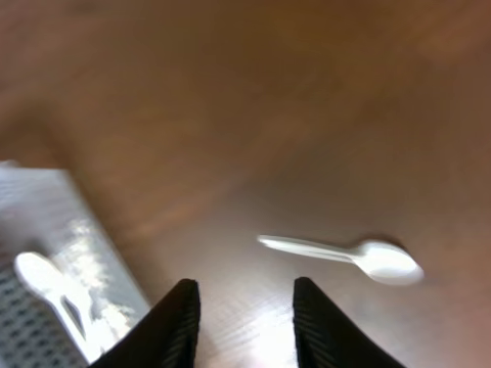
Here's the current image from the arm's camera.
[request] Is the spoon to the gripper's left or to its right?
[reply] right
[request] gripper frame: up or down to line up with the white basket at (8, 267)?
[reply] down
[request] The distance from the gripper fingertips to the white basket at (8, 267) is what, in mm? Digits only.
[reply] 391
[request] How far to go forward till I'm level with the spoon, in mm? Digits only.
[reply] 232
